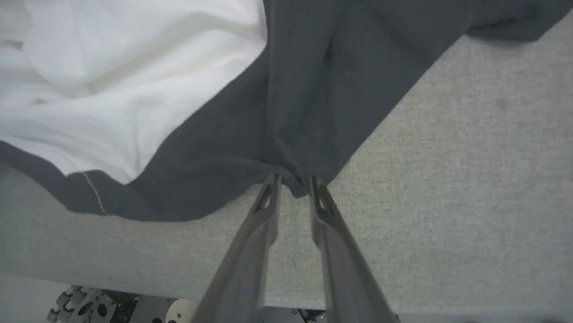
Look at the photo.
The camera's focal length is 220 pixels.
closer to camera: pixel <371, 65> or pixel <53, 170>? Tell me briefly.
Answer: Pixel <371, 65>.
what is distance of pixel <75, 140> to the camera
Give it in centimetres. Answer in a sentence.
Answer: It's 15.5 cm away.
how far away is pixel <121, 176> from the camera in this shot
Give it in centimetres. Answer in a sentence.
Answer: It's 15.5 cm away.
